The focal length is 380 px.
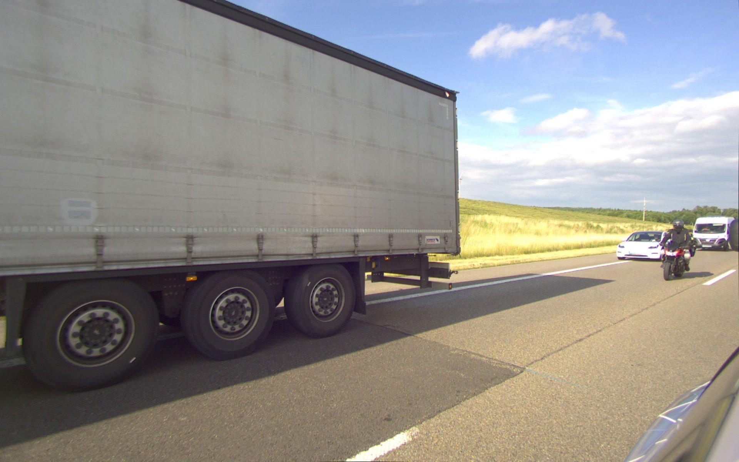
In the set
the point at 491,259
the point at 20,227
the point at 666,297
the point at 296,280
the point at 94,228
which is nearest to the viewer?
the point at 20,227

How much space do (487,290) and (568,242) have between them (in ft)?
74.7

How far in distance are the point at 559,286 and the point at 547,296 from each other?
5.58ft

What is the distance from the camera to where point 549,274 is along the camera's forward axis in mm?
12434

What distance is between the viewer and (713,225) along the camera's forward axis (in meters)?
29.1

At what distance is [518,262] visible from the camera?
17.1 m

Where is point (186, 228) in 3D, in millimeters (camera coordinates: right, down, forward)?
(-1857, 24, 3976)

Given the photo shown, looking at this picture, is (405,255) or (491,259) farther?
(491,259)

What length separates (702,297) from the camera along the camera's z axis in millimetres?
8247

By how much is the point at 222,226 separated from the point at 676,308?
26.5 ft

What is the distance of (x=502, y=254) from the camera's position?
21.9m

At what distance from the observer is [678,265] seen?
11297 mm

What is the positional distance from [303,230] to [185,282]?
151 cm

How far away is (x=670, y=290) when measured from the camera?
9.10 m

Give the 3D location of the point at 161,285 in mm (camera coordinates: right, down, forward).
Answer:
(-2257, 630, 4254)

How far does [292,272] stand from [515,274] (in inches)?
370

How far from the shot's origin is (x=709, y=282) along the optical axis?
10.5 meters

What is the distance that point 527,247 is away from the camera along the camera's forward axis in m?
24.1

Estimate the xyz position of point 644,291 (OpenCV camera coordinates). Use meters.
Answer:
(6.62, 1.47, 9.04)

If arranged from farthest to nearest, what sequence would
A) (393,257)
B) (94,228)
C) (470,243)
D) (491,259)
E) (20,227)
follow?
(470,243) → (491,259) → (393,257) → (94,228) → (20,227)

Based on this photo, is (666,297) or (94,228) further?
(666,297)

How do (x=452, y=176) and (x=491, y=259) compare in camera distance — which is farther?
(x=491, y=259)

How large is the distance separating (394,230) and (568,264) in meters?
12.8
